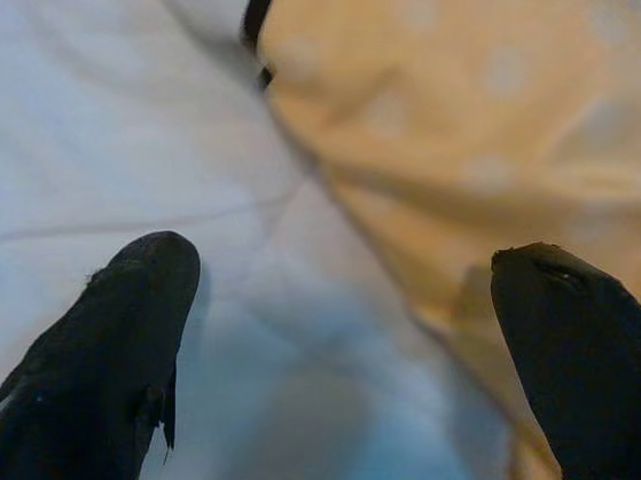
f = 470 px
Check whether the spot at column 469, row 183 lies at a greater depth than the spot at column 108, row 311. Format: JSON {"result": true}
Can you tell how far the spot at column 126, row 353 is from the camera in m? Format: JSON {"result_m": 0.067}
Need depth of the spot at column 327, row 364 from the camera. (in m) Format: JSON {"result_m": 0.122}
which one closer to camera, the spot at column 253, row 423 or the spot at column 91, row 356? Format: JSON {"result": "spot at column 91, row 356"}
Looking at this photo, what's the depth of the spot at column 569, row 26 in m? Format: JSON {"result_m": 0.117}
